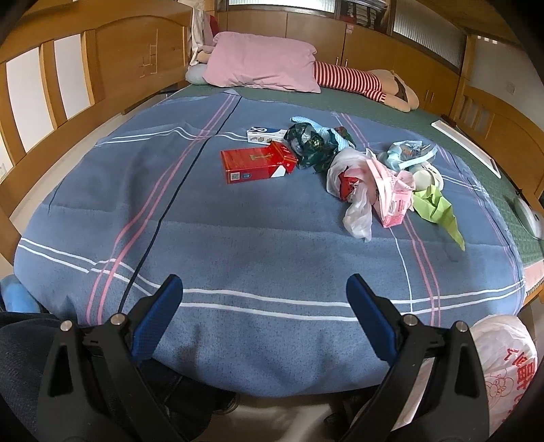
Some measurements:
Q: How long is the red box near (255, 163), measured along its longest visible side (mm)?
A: 101 mm.
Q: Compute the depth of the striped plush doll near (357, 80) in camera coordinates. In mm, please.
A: 818 mm.
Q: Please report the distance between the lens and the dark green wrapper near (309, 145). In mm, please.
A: 289 mm.
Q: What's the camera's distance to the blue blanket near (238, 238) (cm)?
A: 21.5 cm.
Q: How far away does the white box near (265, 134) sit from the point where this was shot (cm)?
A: 34.8 cm.
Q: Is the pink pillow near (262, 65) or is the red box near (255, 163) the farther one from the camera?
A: The pink pillow.
